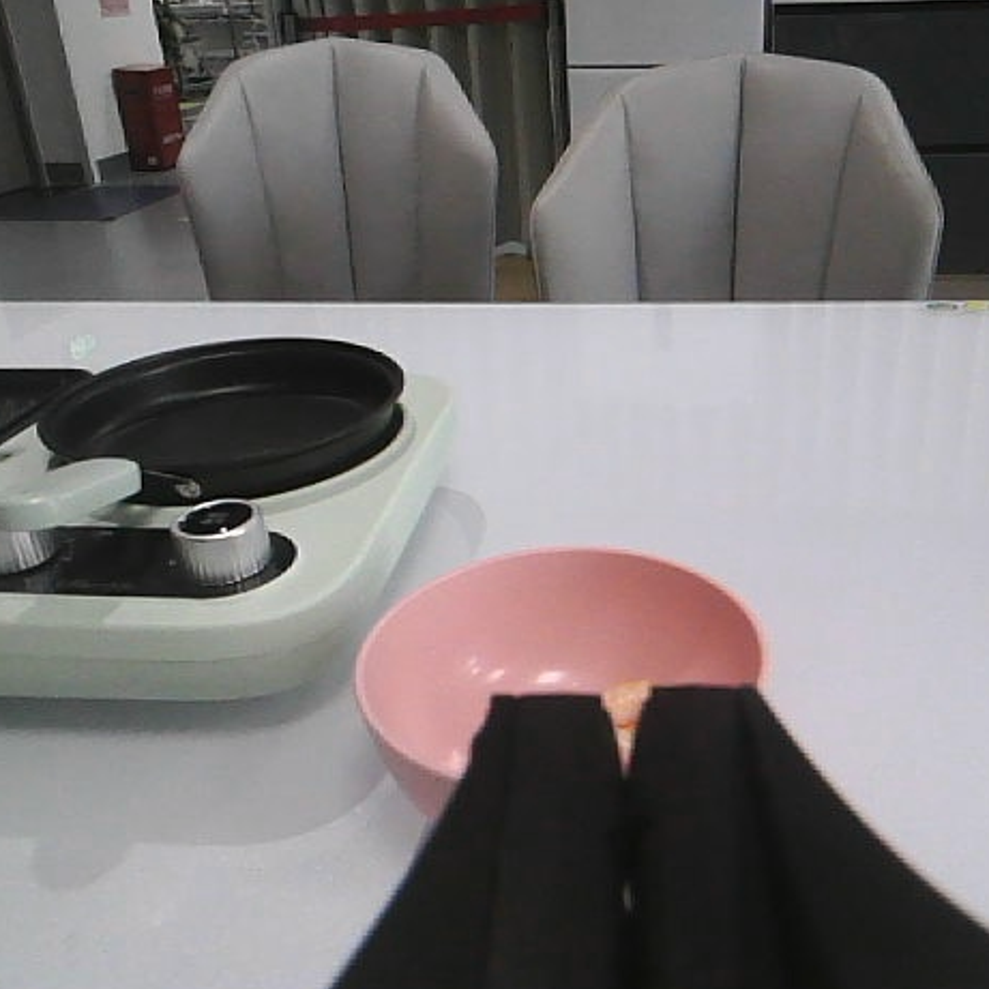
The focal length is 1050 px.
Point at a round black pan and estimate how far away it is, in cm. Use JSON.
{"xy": [260, 415], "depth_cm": 53.9}
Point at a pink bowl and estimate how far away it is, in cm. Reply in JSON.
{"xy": [543, 618], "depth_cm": 39.2}
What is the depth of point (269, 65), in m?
1.689
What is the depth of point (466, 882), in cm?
7.9
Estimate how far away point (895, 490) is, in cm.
57.2
